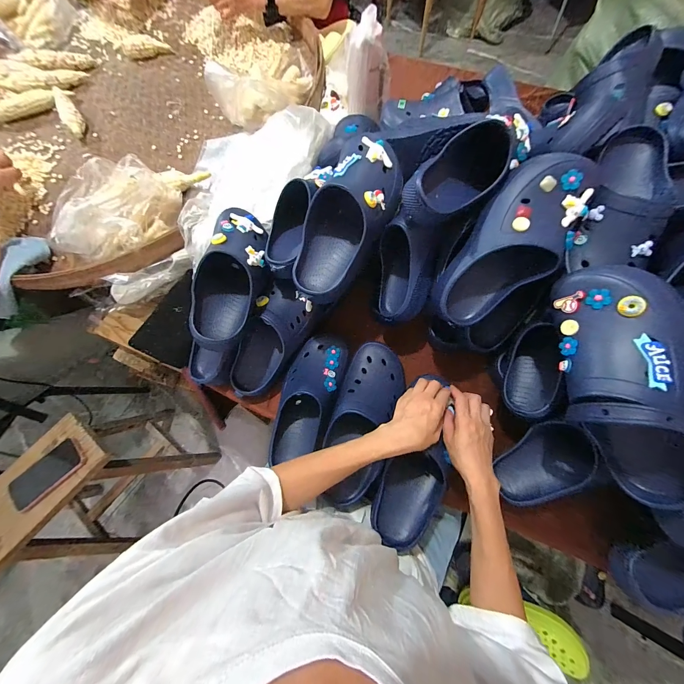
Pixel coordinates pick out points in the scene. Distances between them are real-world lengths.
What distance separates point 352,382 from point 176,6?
1.462 meters

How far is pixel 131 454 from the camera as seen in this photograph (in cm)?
122.5

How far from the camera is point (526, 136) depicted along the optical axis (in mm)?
482

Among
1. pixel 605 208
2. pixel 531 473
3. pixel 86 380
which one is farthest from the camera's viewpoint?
pixel 86 380

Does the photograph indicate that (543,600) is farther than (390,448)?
Yes

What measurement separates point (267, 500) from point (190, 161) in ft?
2.905

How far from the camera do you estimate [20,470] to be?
2.365 feet

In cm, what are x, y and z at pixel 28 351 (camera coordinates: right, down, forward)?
(-83.4, 2.5, 79.7)

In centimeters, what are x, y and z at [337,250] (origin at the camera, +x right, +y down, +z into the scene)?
(-0.7, -15.1, 49.7)

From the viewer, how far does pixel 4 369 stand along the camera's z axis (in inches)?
30.35

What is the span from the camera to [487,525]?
41.3cm

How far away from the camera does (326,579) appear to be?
0.245 m

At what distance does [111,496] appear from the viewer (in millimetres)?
1048

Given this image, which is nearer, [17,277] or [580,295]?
[580,295]

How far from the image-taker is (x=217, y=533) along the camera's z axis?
27.4cm

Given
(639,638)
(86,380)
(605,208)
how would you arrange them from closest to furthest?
(605,208)
(639,638)
(86,380)

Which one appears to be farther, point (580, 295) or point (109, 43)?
point (109, 43)

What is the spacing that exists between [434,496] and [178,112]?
1.177 metres

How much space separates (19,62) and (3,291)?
2.605 feet

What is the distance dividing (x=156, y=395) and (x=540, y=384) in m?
1.436

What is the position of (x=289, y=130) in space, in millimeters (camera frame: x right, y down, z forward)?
(-103, -415, 587)

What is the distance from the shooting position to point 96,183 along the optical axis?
675 millimetres

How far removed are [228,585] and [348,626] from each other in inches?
3.58
